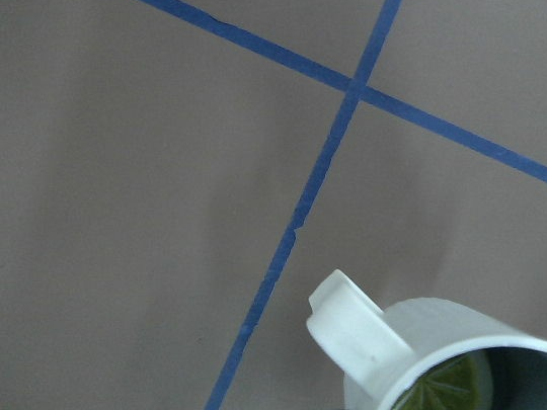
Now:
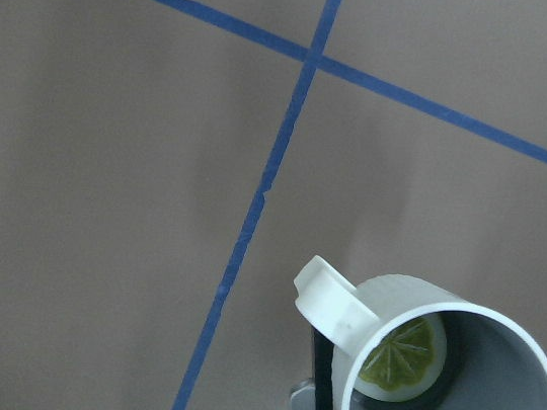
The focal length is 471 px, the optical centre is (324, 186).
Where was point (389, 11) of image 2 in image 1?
[443, 40]
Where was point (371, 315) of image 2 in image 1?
moved
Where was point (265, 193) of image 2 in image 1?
[297, 230]
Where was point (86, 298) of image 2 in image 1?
[104, 330]
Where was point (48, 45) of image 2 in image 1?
[75, 66]
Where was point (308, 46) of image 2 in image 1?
[351, 75]
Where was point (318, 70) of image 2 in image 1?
[361, 102]
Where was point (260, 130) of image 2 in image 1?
[295, 163]
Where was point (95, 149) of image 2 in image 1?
[120, 177]
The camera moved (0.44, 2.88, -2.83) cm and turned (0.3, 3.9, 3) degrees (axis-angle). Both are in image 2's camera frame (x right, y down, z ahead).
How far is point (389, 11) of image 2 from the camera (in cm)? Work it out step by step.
In image 1: (443, 40)
Lens distortion: small
With the camera's turn undone = (443, 40) rotated by (-0.3, -3.9, -3) degrees = (402, 40)
Parallax in y = 40 - 11 = 29 px
Pixels from centre = 40 - 186 = -146 px
Depth = (focal length · move down - pixels from centre · move ahead) / parallax = (471 · 2.88 - (-146) · (-2.83)) / 29 = (1356.48 - 413.18) / 29 = 943.3 / 29 = 32.5 cm
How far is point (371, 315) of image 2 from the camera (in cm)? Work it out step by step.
In image 1: it moved, so can't triangulate
Depth by eye ≈ 18.1 cm
